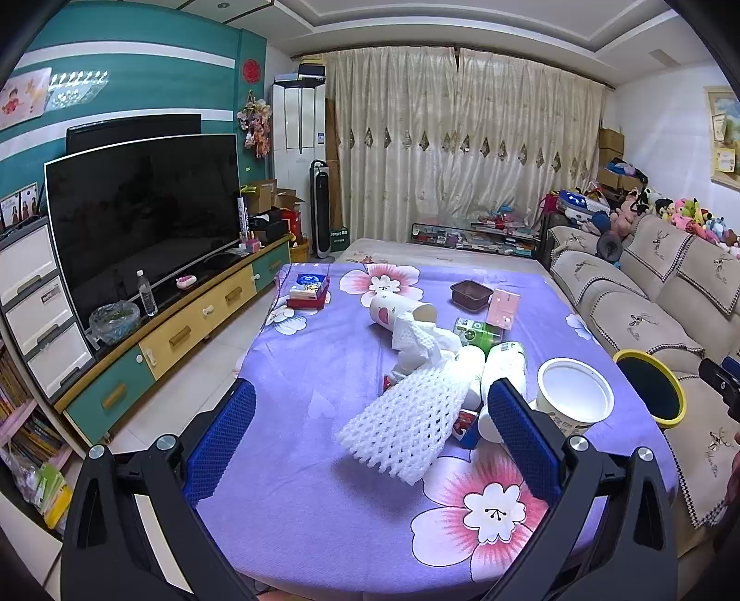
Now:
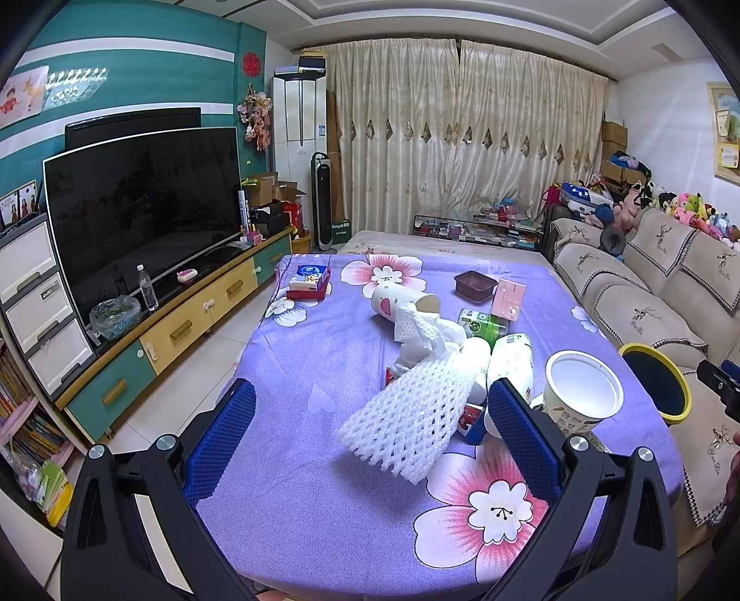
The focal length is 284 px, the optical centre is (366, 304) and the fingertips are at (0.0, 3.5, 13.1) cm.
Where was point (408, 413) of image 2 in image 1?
[405, 418]
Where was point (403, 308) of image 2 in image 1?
[401, 317]
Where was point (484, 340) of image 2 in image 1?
[478, 349]
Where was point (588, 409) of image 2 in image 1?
[579, 414]
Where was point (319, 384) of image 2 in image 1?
[320, 391]
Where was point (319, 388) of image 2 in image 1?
[319, 394]
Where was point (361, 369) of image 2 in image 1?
[360, 376]
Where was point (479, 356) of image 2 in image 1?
[474, 363]
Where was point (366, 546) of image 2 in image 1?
[366, 545]
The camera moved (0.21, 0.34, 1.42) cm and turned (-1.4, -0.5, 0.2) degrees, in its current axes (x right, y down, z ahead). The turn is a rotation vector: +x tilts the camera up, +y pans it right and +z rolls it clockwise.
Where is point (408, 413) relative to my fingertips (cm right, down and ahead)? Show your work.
In image 1: (405, 418)
Lens distortion: small
Without the rotation = (405, 418) rotated by (1.4, 0.5, -0.2) degrees = (408, 410)
Parallax in y = 410 - 413 = -3 px, too small to triangulate
Depth ≈ 24.6 cm
Right of the camera ≈ 3.9 cm
Down from the camera ≈ 10.0 cm
From the fingertips = (right, down, depth) - fingertips = (3.9, 10.0, 24.6) - (0.0, 3.5, 13.1) = (3.9, 6.5, 11.5) cm
Would the fingertips close on that exact spot? no
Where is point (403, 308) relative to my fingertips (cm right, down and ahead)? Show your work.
In image 1: (401, 317)
Lens distortion: small
Without the rotation = (401, 317) rotated by (1.4, 0.5, -0.2) degrees = (404, 310)
Parallax in y = 310 - 308 = 2 px, too small to triangulate
Depth ≈ 32.4 cm
Right of the camera = (x - centre x) × depth / focal length = (403 - 366) × 32.4 / 284 = 4.2 cm
Down from the camera = (y - centre y) × depth / focal length = (308 - 304) × 32.4 / 284 = 0.5 cm
From the fingertips = (right, down, depth) - fingertips = (4.2, 0.5, 32.4) - (0.0, 3.5, 13.1) = (4.2, -3.0, 19.3) cm
Would the fingertips close on that exact spot? no
